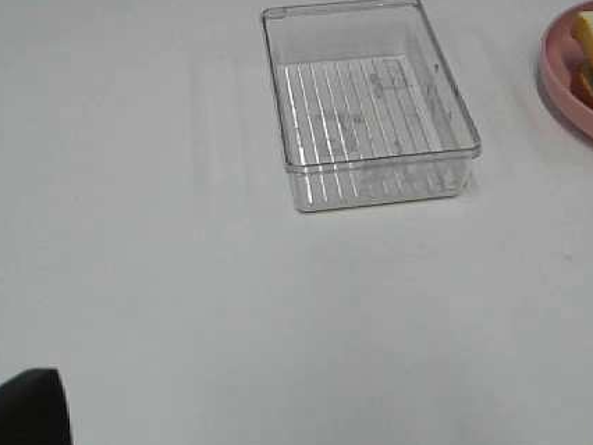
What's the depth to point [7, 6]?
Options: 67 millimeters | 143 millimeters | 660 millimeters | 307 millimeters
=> 660 millimeters
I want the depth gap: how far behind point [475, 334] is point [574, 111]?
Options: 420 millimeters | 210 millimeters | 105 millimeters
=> 105 millimeters
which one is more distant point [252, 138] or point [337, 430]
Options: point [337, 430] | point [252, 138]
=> point [252, 138]
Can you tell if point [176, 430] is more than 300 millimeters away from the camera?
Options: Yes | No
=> Yes
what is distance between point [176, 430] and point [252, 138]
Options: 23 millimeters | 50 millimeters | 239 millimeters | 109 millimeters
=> 239 millimeters
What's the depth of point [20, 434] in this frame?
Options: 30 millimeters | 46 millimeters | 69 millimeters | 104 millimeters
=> 104 millimeters
